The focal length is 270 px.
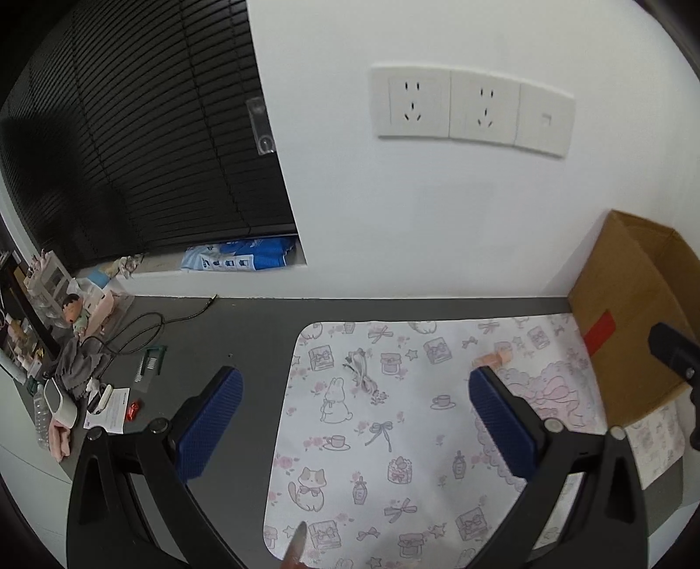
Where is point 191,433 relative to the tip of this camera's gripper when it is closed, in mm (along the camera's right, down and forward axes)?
(-52, 11, -67)

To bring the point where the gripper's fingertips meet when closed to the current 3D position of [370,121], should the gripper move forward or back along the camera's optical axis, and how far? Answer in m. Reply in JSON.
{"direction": "forward", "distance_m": 0.128}

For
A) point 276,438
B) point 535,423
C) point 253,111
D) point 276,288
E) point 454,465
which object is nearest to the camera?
point 535,423

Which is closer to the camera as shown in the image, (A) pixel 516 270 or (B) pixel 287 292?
(A) pixel 516 270

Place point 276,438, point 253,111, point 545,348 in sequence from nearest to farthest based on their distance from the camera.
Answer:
point 253,111
point 276,438
point 545,348

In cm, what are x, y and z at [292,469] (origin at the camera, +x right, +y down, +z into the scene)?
(-8.6, 24.2, 29.3)

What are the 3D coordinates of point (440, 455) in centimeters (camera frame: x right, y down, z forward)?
(10.9, 21.7, 29.0)

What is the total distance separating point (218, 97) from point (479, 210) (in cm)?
39.5

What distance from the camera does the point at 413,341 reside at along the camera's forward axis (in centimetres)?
41.6

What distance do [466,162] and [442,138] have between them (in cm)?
4.3

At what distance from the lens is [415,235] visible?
0.374 m

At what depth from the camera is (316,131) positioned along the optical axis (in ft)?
0.890

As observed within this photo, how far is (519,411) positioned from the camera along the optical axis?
2.76 inches

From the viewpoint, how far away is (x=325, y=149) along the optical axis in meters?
0.288

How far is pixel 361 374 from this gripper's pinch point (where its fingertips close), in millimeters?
271

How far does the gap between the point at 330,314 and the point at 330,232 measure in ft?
0.502

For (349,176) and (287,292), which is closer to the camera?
(349,176)

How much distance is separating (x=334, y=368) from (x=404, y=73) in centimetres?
40.2

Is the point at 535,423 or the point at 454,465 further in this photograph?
the point at 454,465

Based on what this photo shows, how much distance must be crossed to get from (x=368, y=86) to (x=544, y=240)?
13.37 inches

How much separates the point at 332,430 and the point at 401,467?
10.6cm

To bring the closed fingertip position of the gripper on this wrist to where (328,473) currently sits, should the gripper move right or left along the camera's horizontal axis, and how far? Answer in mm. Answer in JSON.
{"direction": "left", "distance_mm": 37}

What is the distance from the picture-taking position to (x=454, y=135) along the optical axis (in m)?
0.256

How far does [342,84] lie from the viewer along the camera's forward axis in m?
0.227

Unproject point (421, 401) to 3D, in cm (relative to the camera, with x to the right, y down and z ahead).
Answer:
(9.1, 15.8, 34.7)

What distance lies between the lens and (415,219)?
1.160 feet

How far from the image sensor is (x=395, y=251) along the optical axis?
39.9cm
